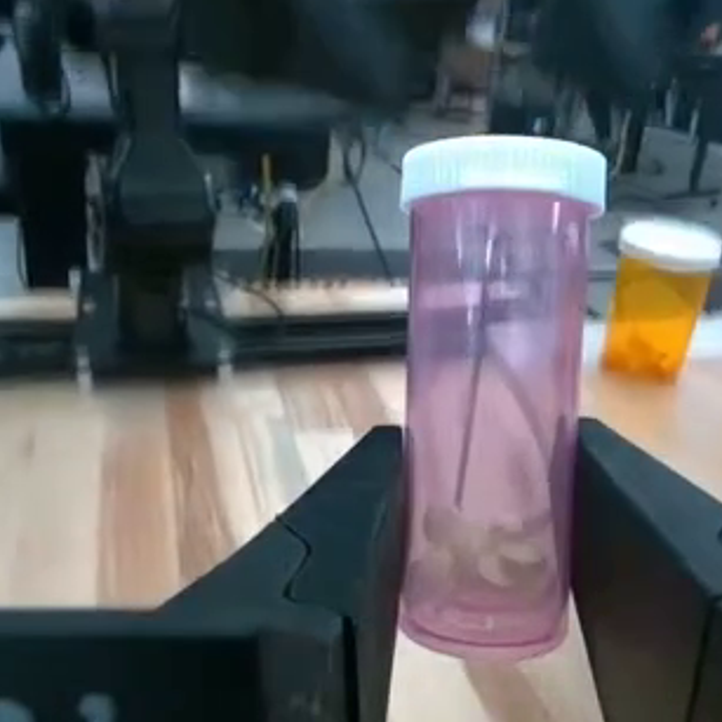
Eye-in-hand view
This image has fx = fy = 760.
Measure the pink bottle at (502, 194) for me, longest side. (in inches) ~2.6 inches
